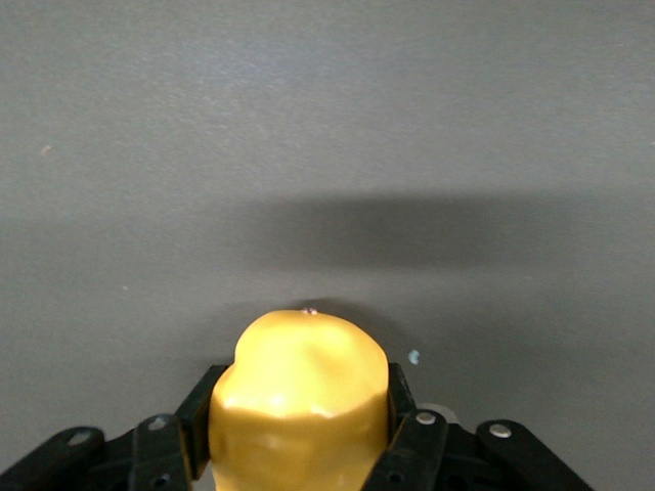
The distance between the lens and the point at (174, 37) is 14.6 centimeters.
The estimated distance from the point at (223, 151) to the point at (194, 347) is 8.4 centimeters.
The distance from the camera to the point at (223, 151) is 15.4 centimeters.
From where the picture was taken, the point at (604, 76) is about 14.6 centimeters away.
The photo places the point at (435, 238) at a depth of 16.0 centimeters.
